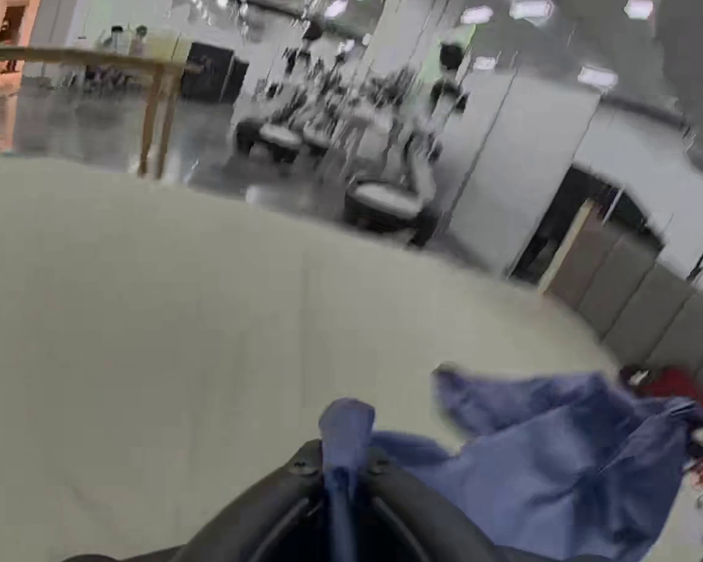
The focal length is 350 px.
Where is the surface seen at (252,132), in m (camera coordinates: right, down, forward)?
(-0.975, -1.490, 3.179)

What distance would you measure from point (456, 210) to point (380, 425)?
329.4cm

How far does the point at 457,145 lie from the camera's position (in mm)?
3474

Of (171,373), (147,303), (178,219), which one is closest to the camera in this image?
(171,373)

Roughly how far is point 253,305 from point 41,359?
27.5 centimetres

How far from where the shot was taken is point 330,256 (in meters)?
0.709

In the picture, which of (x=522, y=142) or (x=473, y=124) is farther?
(x=473, y=124)

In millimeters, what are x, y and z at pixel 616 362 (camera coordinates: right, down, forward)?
(816, 242, 852)

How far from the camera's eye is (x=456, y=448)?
14.21 inches

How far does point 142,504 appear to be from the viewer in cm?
18.3

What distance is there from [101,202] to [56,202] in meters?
0.090

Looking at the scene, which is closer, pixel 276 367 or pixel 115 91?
pixel 276 367

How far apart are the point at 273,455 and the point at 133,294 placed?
25.9 cm

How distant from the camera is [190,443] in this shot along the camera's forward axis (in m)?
0.246

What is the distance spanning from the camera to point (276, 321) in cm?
44.5

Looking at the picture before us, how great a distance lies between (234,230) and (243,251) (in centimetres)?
8.1

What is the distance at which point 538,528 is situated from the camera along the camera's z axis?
0.222 m

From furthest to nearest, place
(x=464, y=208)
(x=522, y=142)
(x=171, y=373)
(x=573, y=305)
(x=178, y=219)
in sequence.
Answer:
1. (x=464, y=208)
2. (x=522, y=142)
3. (x=573, y=305)
4. (x=178, y=219)
5. (x=171, y=373)

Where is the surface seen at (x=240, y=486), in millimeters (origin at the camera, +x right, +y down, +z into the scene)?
(-86, 161, 233)

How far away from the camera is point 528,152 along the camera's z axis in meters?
2.632

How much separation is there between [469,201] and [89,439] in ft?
11.256

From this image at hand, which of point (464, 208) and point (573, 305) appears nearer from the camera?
point (573, 305)

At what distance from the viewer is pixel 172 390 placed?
0.283 metres
